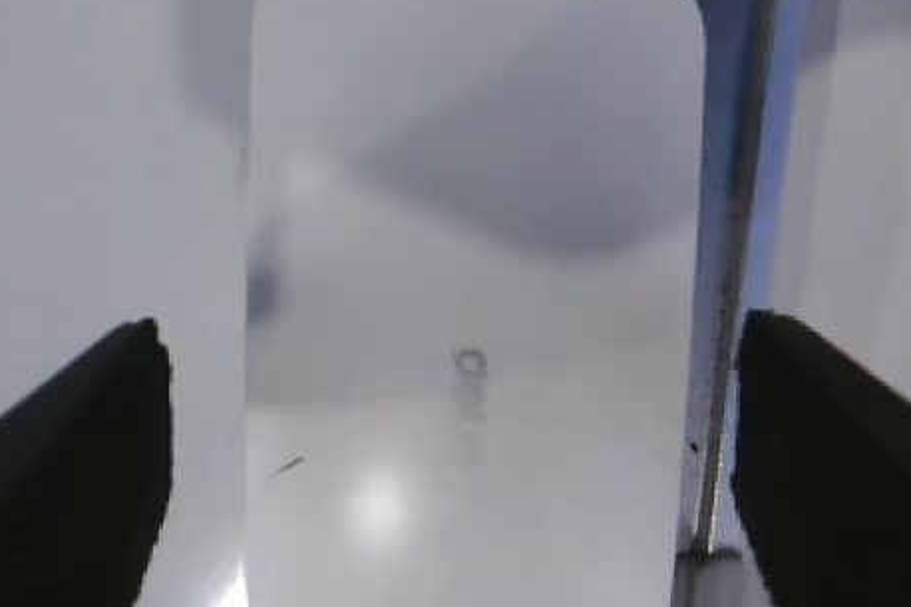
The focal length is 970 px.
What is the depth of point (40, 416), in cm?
9.2
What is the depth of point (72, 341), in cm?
17.2
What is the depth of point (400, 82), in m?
0.135
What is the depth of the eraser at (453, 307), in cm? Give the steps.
True span ≈ 6.2 cm
Opposite edges: (252, 304), (691, 311)
Span in the image = √((691 − 252)² + (311 − 304)²) = 439 px
Distance = focal length × true span / span in the image = 970 × 6.2 / 439 = 13.7 cm
